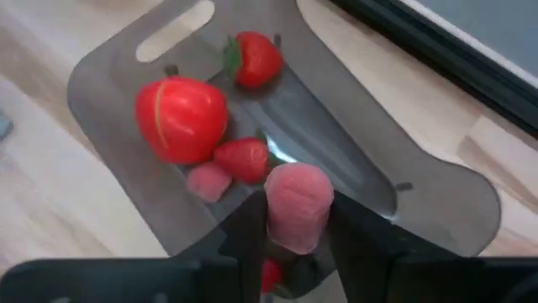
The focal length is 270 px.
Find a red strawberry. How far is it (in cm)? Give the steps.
Position in the image: (241, 155)
Edges: (214, 160), (268, 160)
Apparent size = 268 - 214 = 54 px
True size ≈ 3.7 cm
Depth = focal length · true size / apparent size = 270 · 3.7 / 54 = 18.5 cm
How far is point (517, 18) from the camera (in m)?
0.24
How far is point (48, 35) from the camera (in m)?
0.24
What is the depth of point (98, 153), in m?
0.22
